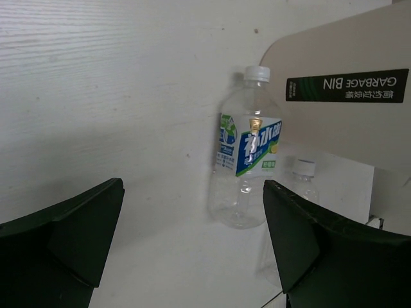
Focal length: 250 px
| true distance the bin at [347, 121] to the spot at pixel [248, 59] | 5.9 inches |
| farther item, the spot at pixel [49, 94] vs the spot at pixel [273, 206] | the spot at pixel [49, 94] |
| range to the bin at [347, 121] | 9.8 inches |
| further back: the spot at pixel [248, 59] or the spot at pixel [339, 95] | the spot at pixel [248, 59] |
